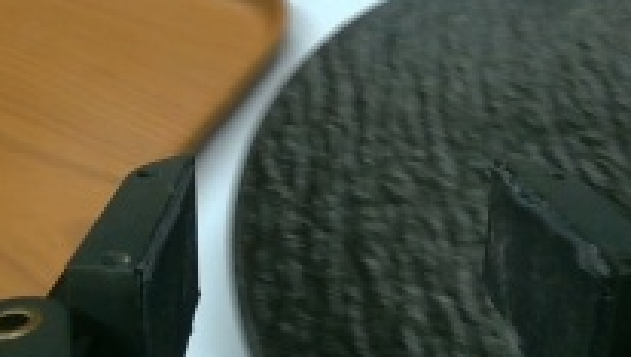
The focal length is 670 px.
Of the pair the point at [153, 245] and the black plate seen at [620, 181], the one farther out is the black plate seen at [620, 181].
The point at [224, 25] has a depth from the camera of 252 millimetres.
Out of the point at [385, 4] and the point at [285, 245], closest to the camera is the point at [285, 245].
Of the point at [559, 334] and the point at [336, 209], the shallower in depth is the point at [559, 334].
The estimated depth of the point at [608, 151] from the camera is 195 millimetres.
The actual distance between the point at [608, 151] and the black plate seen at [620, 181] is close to 11 millimetres.
